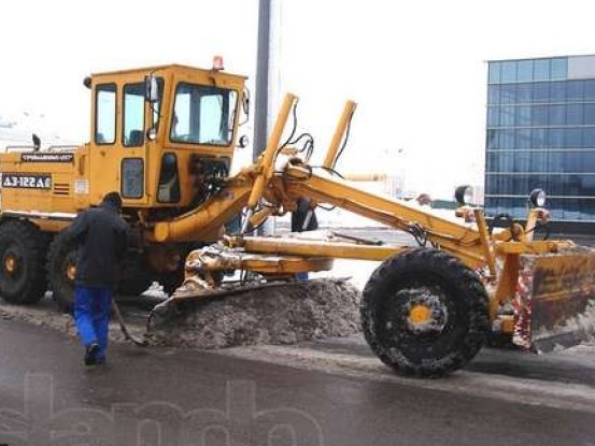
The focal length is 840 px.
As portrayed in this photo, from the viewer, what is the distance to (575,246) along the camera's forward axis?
808 cm

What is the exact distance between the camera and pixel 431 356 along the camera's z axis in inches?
281

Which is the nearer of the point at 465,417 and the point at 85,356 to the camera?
the point at 465,417

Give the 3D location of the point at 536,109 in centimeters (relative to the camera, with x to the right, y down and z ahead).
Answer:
(1266, -604, 4424)

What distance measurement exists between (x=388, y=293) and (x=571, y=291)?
1654 mm

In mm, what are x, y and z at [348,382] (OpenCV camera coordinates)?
(427, 1343, 7042)

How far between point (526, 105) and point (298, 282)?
125ft

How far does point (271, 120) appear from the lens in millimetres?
13588

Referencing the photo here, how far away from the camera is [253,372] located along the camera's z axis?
24.2 ft

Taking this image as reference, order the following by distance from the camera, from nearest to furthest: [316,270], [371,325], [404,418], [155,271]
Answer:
[404,418] < [371,325] < [316,270] < [155,271]

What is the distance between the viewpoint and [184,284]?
8.54 m

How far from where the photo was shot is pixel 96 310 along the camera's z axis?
784 centimetres

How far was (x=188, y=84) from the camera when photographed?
391 inches

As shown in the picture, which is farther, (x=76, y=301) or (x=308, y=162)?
(x=308, y=162)

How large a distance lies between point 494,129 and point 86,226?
3995 cm

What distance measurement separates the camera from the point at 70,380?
22.9 feet

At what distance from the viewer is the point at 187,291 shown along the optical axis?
27.5ft

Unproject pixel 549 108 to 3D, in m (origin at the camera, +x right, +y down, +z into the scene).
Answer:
(13.26, -6.06, 43.95)

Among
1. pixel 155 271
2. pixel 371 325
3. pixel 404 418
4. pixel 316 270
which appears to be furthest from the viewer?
pixel 155 271

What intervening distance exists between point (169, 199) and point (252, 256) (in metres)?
1.85

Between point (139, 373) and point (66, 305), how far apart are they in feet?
10.9

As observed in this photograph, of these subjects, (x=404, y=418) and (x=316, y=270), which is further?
(x=316, y=270)

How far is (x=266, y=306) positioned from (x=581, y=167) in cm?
3741
